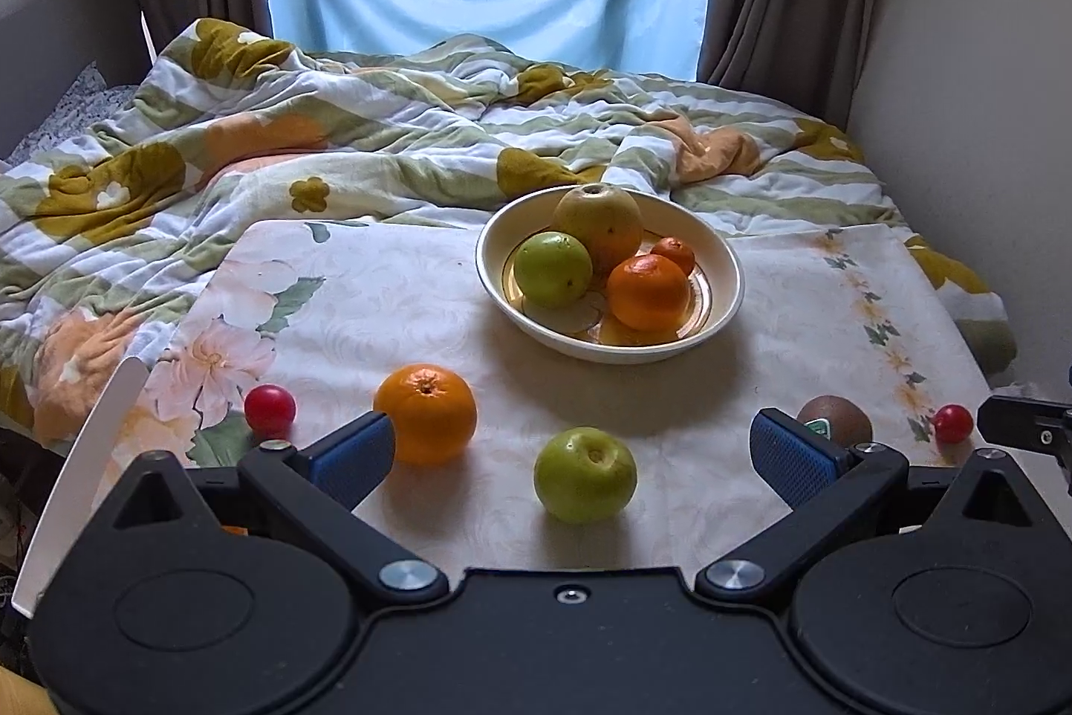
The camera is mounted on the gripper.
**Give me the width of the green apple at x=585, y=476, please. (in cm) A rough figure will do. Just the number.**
5

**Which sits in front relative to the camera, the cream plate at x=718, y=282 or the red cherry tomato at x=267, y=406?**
red cherry tomato

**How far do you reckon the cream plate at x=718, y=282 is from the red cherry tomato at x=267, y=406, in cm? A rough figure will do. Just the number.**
32

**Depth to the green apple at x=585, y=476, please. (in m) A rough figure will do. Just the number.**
0.25

